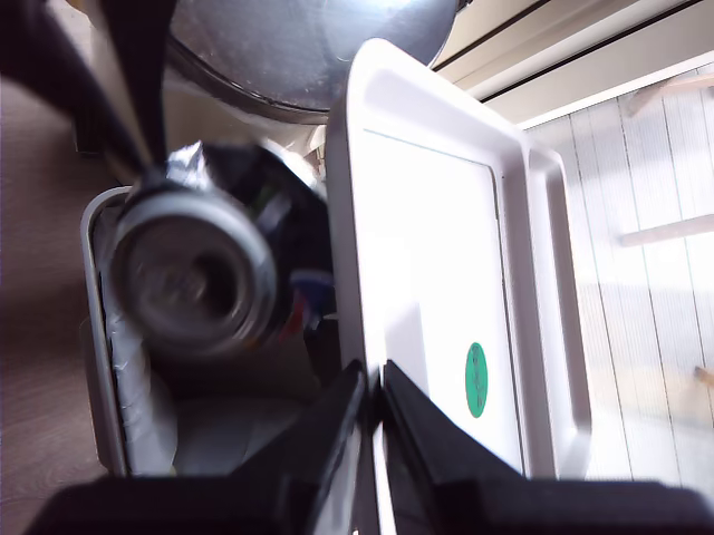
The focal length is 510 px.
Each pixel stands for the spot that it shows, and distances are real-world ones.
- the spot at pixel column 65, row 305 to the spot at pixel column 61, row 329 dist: 1.6 inches
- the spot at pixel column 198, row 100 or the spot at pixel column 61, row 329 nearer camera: the spot at pixel column 198, row 100
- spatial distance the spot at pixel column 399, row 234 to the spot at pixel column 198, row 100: 10.1 inches
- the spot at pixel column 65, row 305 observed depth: 33.9 inches
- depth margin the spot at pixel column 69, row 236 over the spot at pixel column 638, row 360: 8.2 inches
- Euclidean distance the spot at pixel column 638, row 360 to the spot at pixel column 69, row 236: 35.3 inches
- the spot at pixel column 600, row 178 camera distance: 24.9 inches
